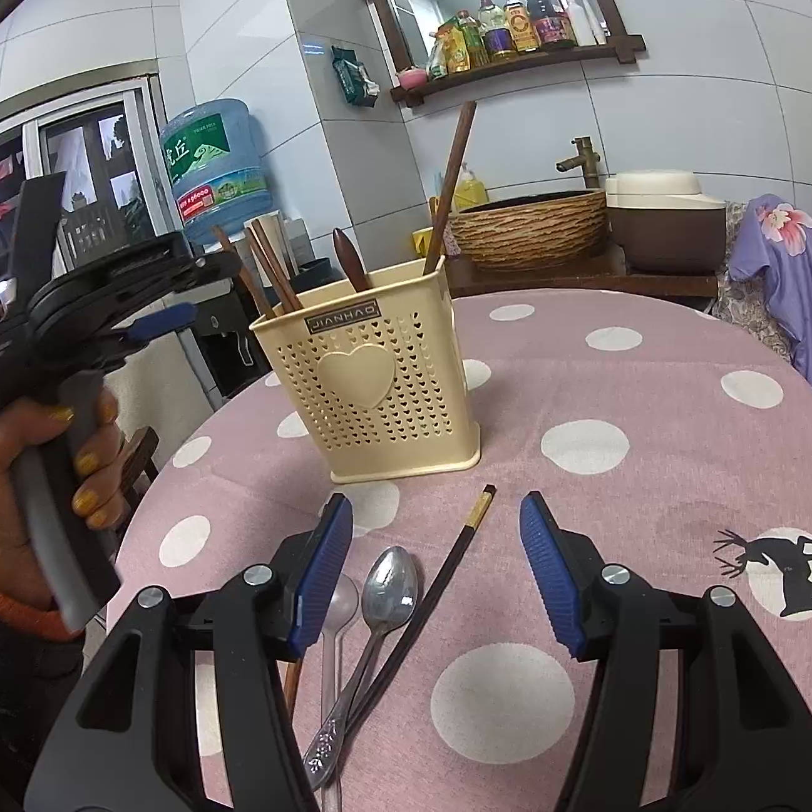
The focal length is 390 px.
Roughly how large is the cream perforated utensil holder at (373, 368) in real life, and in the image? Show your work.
True span ≈ 16.7 cm
Edge pixels: (342, 280), (391, 477)
Span in pixels = √((391 - 342)² + (477 - 280)²) = 203 px
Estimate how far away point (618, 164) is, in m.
0.835
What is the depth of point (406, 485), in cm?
30.3
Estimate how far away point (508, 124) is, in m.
0.896
